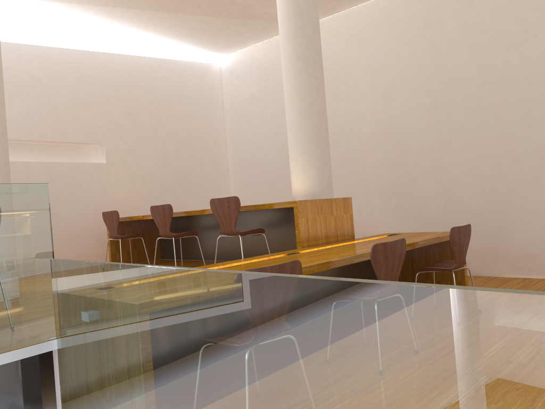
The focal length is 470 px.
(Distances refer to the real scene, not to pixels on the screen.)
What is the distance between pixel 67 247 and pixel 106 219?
2.97 ft

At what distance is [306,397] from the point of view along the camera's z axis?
1.04 metres

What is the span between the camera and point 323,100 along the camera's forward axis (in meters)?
4.80

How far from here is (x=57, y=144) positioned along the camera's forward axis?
6.20m

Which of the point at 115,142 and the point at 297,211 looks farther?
the point at 115,142

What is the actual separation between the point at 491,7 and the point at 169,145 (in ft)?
15.3

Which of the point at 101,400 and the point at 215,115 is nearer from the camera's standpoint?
the point at 101,400

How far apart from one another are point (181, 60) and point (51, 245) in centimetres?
578

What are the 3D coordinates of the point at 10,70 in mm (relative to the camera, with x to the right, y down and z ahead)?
(-3161, -1614, 5691)

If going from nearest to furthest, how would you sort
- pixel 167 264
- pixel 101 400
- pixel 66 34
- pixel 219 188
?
pixel 101 400 → pixel 167 264 → pixel 66 34 → pixel 219 188

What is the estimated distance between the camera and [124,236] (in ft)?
17.9

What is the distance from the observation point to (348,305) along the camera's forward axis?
0.94m

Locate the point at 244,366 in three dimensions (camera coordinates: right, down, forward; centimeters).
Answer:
(-7, 41, 121)

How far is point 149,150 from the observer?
700cm

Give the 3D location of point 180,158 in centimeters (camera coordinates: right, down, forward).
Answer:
(-145, -72, 740)

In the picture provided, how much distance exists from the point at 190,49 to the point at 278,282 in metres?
7.18

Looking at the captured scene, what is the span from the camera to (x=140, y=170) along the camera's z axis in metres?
6.88

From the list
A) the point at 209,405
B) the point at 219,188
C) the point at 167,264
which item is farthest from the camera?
the point at 219,188

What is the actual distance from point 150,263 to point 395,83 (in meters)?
3.80

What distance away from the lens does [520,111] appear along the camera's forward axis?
4922mm

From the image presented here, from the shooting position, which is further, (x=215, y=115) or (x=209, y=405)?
(x=215, y=115)

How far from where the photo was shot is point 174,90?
292 inches

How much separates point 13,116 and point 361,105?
14.2ft
